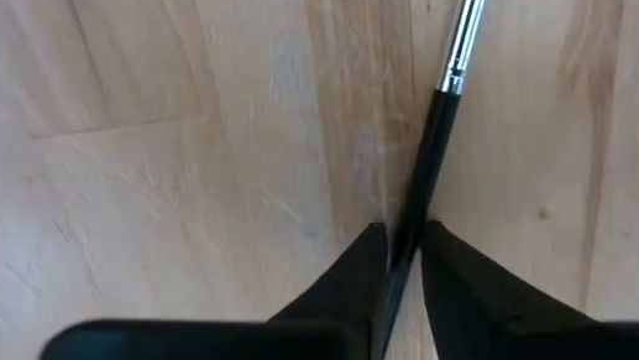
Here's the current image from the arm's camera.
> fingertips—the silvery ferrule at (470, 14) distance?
5.9cm
